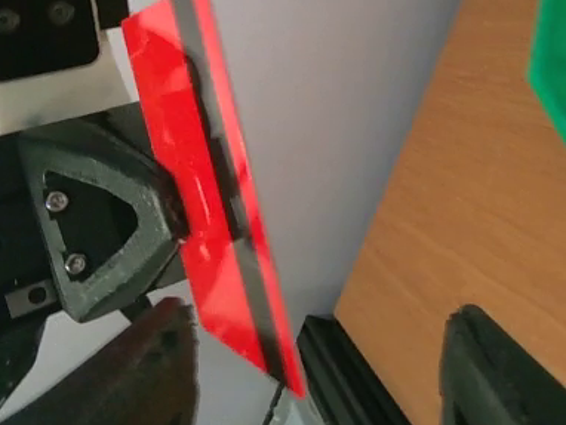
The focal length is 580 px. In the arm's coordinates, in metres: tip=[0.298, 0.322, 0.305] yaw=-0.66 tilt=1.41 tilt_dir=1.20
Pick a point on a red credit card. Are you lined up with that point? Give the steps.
Red credit card: pixel (174, 45)
Going straight down, the gripper lands: right of the picture
Error right in the picture ≈ -0.002 m
Error up in the picture ≈ 0.054 m
Picture right, in the arm's axes = (cos(yaw), sin(yaw)) = (cos(-0.66), sin(-0.66)) = (0.790, -0.613)
Picture up, in the arm's axes = (-sin(yaw), cos(yaw)) = (0.613, 0.790)
Move = error right * picture right + error up * picture up = -0.002 * (0.790, -0.613) + 0.054 * (0.613, 0.790) = (0.032, 0.044) m
Goal = tip + move = (0.298, 0.322) + (0.032, 0.044) = (0.330, 0.366) m
Distance to move = sqrt(0.032^2 + 0.044^2) = 0.054 m
Lined up (within 0.02 m)? 0.054 >= 0.02, so no
